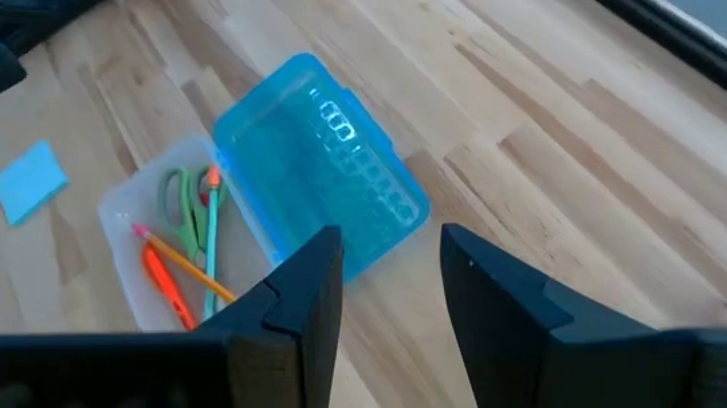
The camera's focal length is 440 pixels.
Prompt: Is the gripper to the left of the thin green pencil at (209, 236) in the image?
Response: No

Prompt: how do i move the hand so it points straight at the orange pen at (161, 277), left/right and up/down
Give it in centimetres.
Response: 20.6 centimeters left, 19.6 centimeters down

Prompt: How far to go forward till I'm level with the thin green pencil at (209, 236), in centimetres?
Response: 27.3 centimeters

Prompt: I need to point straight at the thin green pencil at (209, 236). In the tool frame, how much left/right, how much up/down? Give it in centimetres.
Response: 15.3 centimeters left, 15.3 centimeters down

